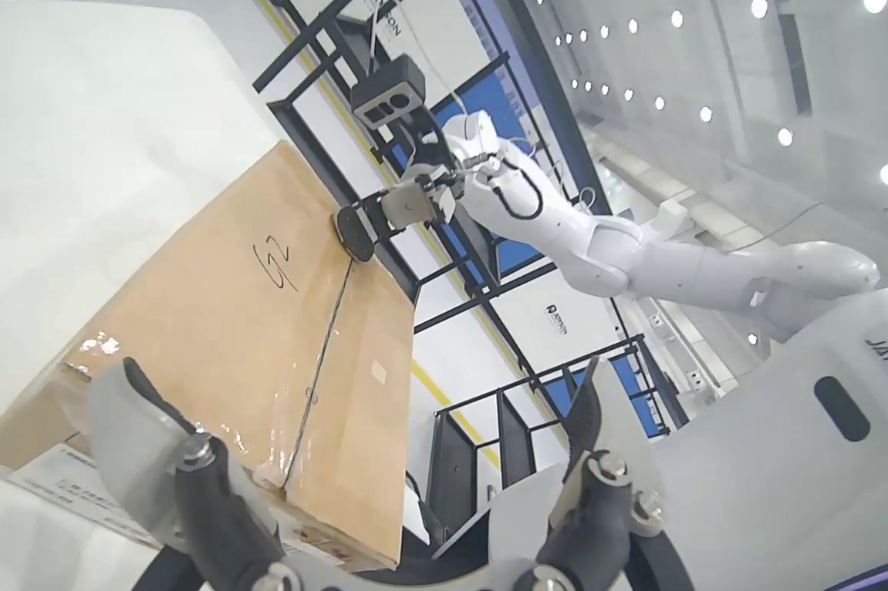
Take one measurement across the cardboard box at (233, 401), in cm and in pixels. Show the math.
Physical size ≈ 23.3 cm
Edges: (119, 291), (397, 561)
Size in pixels = √((397 - 119)² + (561 - 291)²) = 388 px
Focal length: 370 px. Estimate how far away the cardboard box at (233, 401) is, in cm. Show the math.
Distance = focal length × physical size / size in pixels = 370 × 23.3 / 388 = 22.2 cm
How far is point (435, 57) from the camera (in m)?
2.525
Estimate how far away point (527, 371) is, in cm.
409.4
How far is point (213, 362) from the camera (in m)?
0.197
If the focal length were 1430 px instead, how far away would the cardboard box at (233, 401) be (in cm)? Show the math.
Distance = focal length × physical size / size in pixels = 1430 × 23.3 / 388 = 85.9 cm
